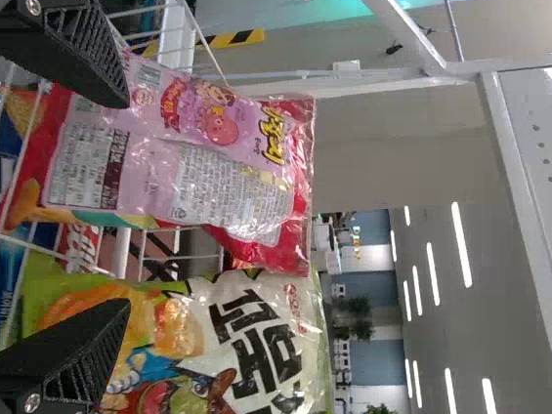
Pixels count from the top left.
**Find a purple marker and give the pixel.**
I don't see the purple marker anywhere in the frame.

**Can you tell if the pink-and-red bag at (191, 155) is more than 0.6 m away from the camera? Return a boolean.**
False

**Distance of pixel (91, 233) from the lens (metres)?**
0.337 m

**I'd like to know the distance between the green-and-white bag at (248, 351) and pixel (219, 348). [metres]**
0.020 m

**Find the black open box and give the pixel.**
I can't tell, because I don't see any black open box.

